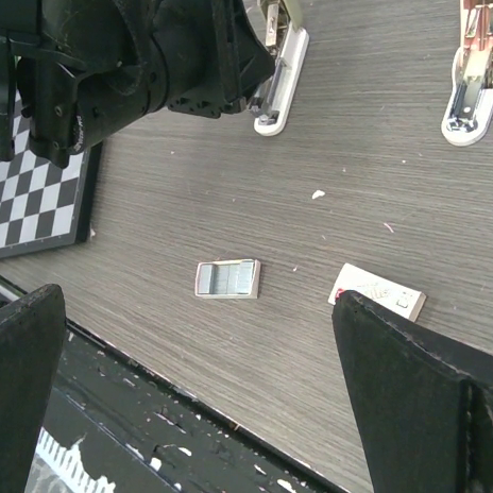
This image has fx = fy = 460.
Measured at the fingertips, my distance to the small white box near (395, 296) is 19 centimeters.
